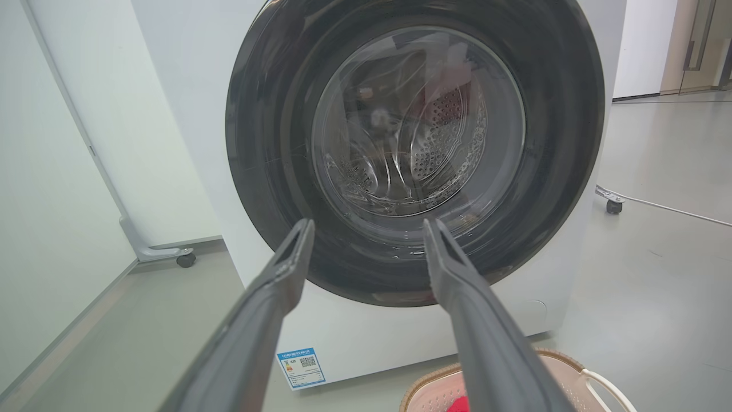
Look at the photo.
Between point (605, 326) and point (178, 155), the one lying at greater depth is point (178, 155).
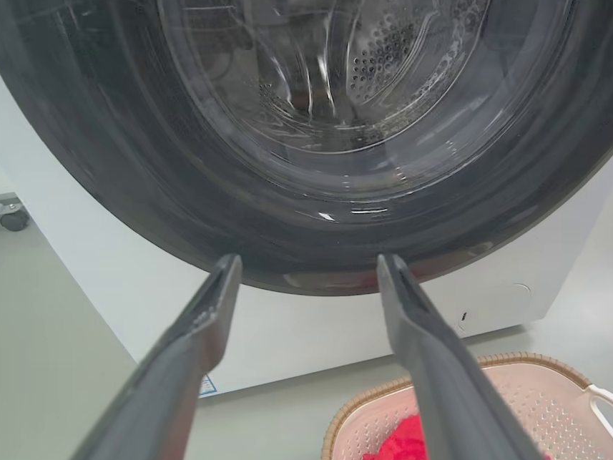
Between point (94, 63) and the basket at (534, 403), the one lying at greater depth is the basket at (534, 403).
